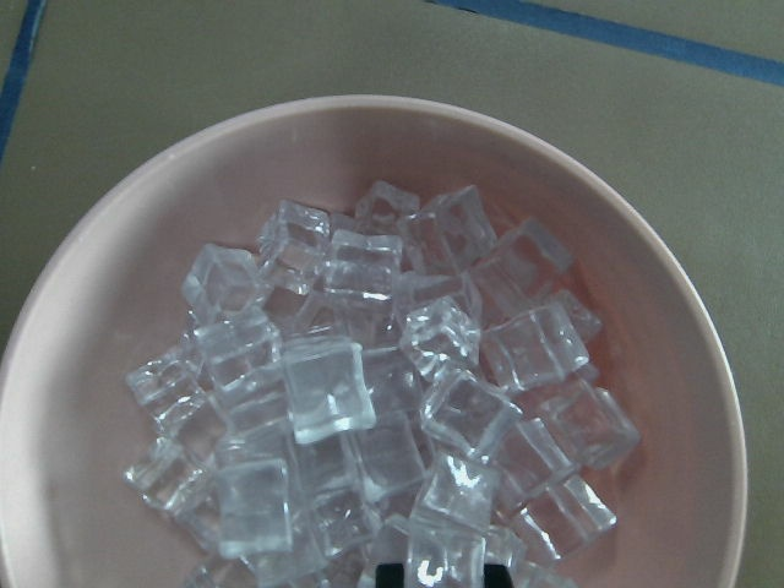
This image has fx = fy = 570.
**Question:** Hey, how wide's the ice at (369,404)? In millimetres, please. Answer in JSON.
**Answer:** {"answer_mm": 26}

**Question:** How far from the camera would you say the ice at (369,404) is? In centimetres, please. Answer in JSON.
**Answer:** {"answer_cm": 18.6}

